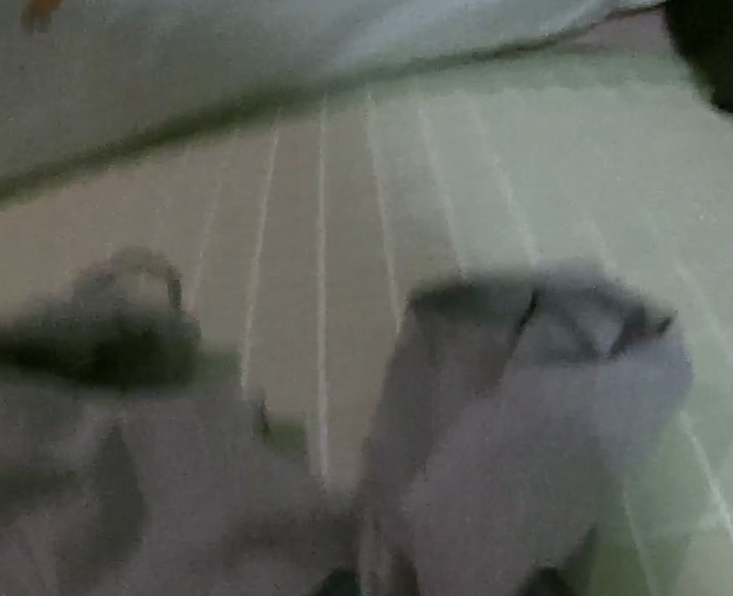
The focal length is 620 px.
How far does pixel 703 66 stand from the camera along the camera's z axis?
49.3 centimetres

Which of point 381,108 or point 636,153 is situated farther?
point 381,108

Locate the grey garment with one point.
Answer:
(504, 416)

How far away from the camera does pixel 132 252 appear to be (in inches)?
16.16

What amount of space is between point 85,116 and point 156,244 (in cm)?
18.0

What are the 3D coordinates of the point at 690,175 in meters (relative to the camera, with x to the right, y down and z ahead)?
(0.214, -0.093, 0.382)

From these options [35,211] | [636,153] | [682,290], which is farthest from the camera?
[35,211]

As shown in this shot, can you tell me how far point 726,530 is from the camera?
0.200 metres

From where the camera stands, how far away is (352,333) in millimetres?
312

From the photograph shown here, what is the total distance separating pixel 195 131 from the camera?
0.530m

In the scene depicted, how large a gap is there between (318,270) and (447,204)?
93mm

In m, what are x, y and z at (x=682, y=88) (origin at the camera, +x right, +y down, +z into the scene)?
(0.267, -0.198, 0.485)

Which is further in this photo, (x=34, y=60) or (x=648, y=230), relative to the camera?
(x=34, y=60)

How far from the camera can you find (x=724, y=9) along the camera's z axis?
466mm

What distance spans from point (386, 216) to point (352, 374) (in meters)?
0.129

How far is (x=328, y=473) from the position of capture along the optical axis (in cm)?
25.3

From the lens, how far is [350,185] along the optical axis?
1.378ft

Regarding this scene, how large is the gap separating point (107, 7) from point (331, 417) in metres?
0.371
